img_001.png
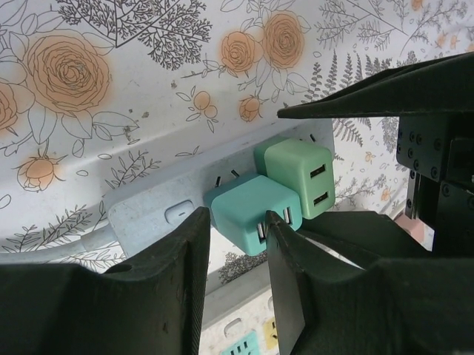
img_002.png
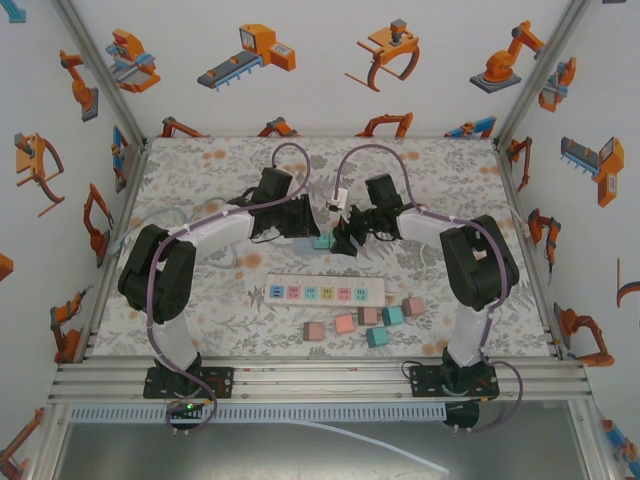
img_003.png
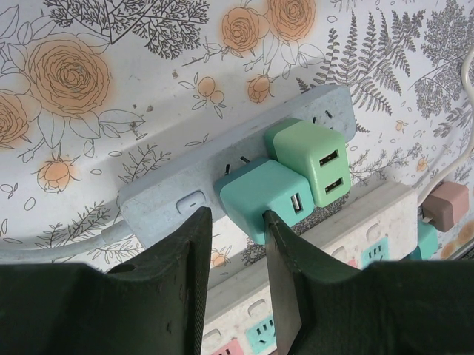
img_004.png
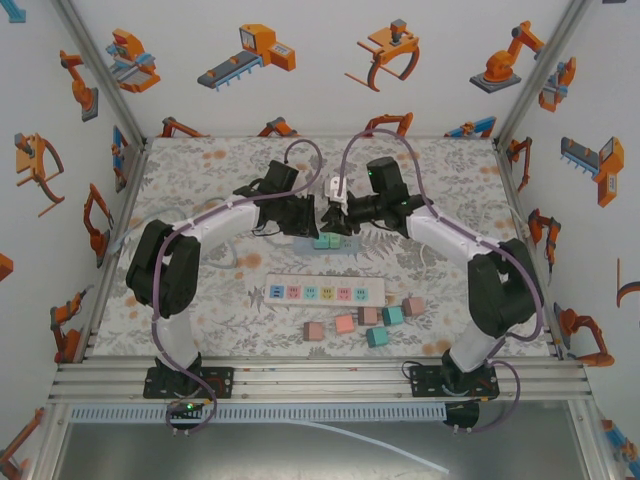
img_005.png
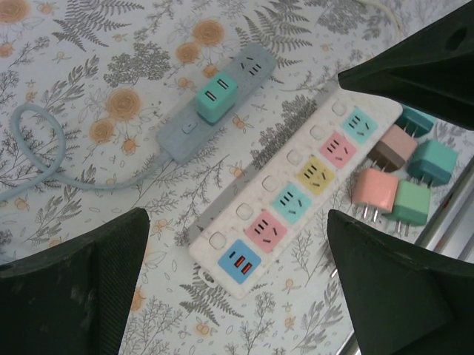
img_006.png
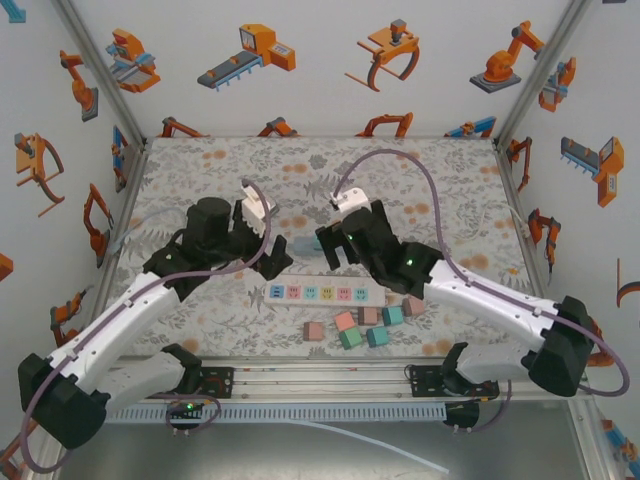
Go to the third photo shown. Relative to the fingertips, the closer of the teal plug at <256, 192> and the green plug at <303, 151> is the teal plug.
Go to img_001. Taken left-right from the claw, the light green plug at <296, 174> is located 33 millimetres to the right.
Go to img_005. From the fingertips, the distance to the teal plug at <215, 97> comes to 173 millimetres.
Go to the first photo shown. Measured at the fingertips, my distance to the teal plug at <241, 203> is 12 millimetres.
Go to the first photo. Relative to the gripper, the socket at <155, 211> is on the left.
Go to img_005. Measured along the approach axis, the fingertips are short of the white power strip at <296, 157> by 148 millimetres.
